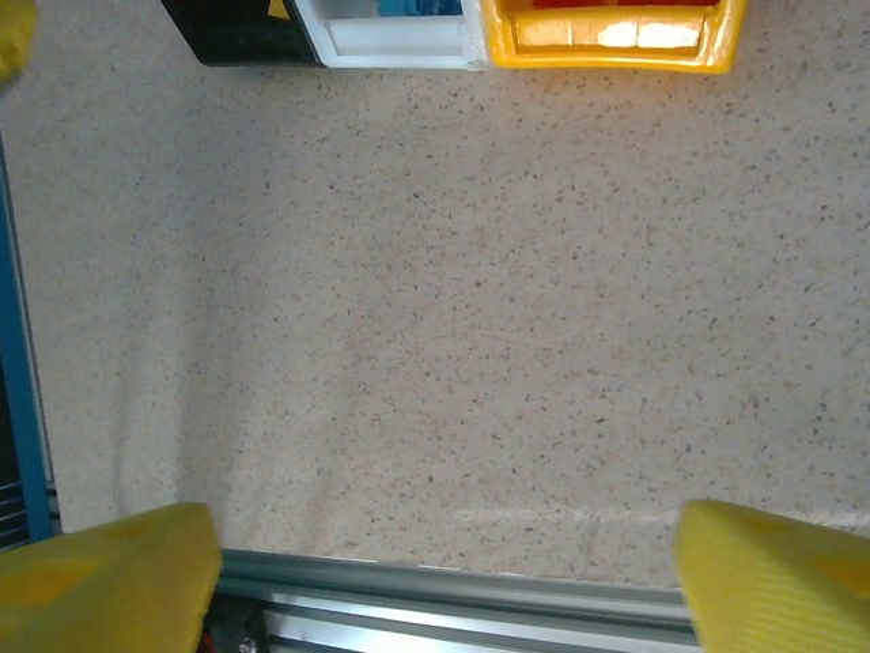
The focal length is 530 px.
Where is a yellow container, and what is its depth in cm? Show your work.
Pixel: (645, 34)
Edges: (488, 36), (737, 36)
Size in the image = 737 - 488 = 249 px
Physical size ≈ 11.7 cm
Distance from the camera = focal length * physical size / size in the image = 530 * 11.7 / 249 = 24.9 cm
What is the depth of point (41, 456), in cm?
65.1
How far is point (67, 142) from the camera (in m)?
0.54
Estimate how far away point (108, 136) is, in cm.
51.0
